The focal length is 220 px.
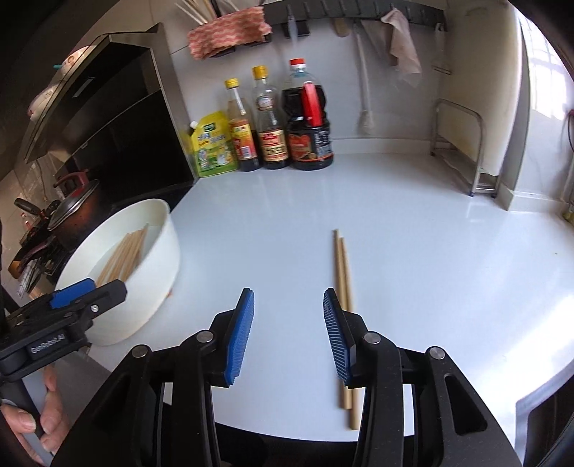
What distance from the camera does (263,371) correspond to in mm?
192

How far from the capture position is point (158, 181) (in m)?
0.583

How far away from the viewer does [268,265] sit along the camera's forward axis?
29.6 cm

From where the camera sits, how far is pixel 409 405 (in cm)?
13.6

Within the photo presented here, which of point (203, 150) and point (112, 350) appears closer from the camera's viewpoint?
point (112, 350)

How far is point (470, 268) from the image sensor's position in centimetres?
22.0

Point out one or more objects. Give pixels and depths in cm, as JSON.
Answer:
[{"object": "white counter", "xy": [430, 269], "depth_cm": 23.7}]

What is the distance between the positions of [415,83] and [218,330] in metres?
0.621

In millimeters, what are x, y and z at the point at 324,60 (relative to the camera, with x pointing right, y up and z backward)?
(86, 435, -381)

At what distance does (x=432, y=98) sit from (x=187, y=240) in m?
0.664

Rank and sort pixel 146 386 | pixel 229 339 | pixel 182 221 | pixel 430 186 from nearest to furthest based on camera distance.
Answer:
pixel 146 386 < pixel 229 339 < pixel 430 186 < pixel 182 221

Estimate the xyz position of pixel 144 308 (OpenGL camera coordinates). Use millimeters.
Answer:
(-183, -80, -230)

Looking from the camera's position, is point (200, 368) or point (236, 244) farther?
point (236, 244)

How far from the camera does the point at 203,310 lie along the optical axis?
258mm

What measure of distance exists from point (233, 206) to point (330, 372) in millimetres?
352

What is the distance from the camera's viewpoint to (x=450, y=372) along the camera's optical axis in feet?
0.168

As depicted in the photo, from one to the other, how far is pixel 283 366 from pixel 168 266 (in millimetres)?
199

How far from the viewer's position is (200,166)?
57.8cm
